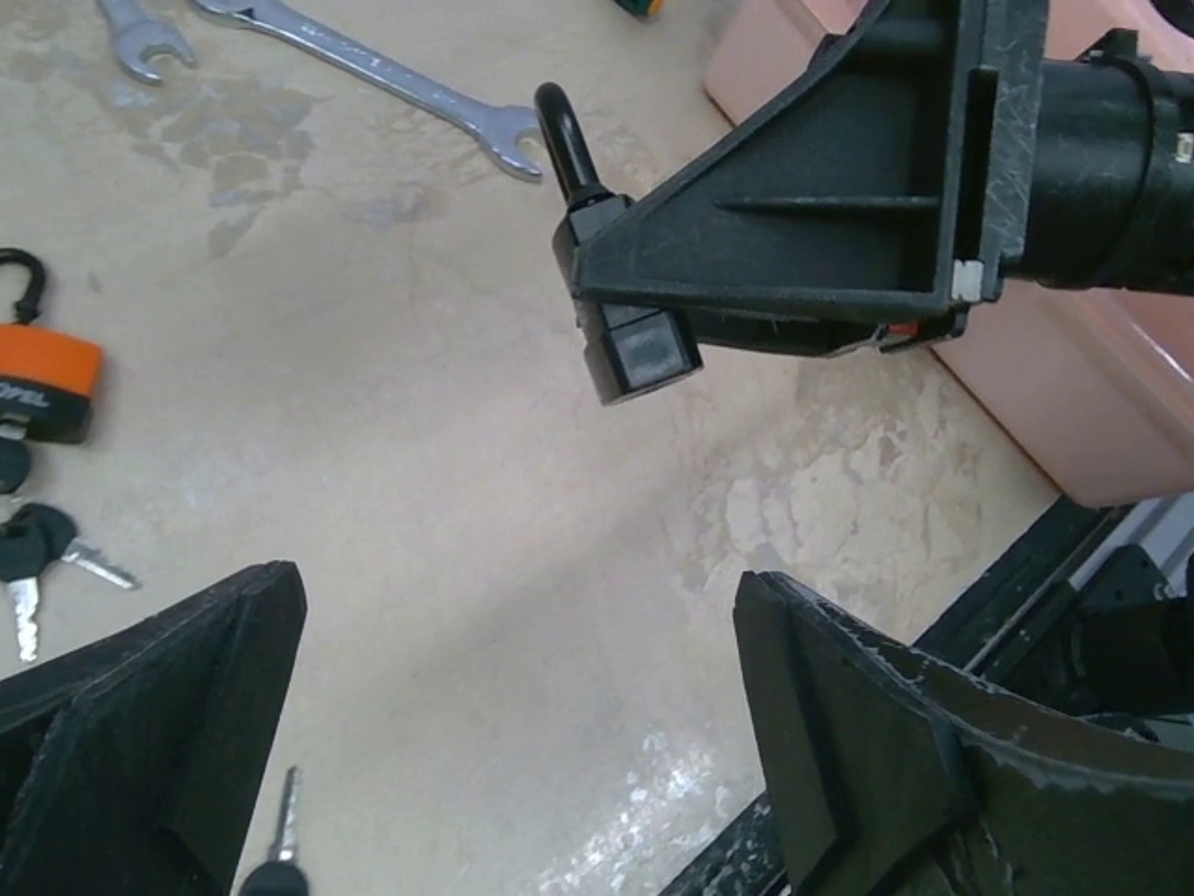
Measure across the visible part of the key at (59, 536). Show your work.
True size ~ 4.5 cm
Edge pixels: (25, 504), (110, 584)
Apparent size = sqrt((110 - 25)**2 + (584 - 504)**2) = 117 px
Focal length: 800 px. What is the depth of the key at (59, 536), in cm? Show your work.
Depth = focal length * true size / apparent size = 800 * 4.5 / 117 = 30.8 cm
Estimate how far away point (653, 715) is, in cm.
38.8
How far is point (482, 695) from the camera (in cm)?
36.3
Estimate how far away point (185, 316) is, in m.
0.37
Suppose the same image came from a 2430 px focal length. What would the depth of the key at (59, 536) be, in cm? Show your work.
Depth = focal length * true size / apparent size = 2430 * 4.5 / 117 = 93.5 cm
